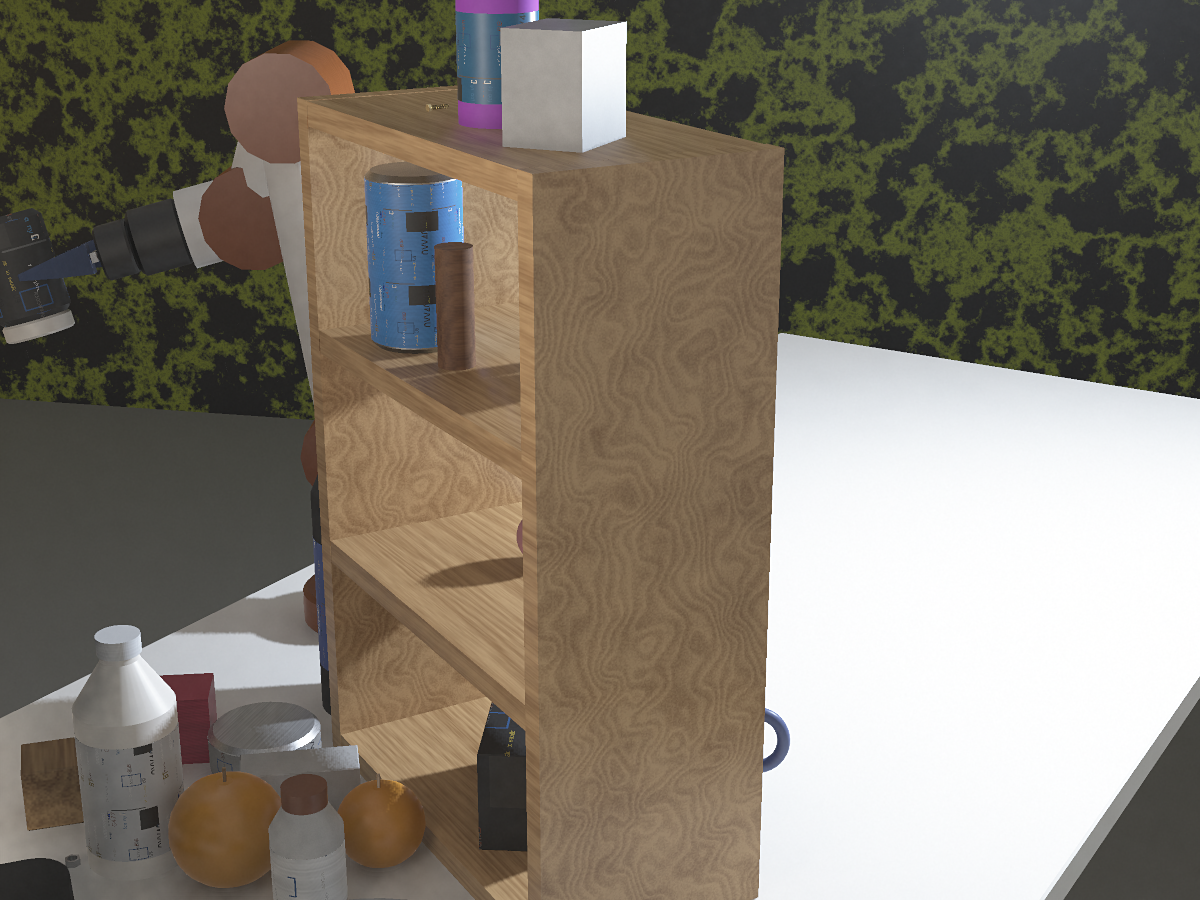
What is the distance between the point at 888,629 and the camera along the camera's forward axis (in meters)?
1.59

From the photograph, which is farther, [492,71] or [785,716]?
[785,716]

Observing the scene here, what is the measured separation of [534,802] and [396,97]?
1.627ft

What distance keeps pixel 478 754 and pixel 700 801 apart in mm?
157

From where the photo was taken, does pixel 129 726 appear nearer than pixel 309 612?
Yes

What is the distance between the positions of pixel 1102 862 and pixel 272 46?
116.79 inches

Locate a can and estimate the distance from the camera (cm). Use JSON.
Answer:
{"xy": [406, 251], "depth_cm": 117.8}

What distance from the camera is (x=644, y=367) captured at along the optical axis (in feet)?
3.34

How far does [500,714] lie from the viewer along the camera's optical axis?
4.078 ft

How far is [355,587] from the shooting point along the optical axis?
4.393 feet

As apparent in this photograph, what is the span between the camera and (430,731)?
1.38 meters

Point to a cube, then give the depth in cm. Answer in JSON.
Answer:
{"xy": [51, 784], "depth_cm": 126.2}

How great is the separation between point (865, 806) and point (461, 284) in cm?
49.4

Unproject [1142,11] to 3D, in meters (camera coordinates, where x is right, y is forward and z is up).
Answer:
(1.265, 4.102, 1.023)

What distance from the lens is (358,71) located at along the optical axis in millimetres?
4542

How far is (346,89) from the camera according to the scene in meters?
1.48

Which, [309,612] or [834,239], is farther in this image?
[834,239]

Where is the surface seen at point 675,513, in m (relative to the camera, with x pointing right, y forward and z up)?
(0.045, 1.060, -0.038)

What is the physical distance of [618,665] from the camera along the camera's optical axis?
1071 millimetres
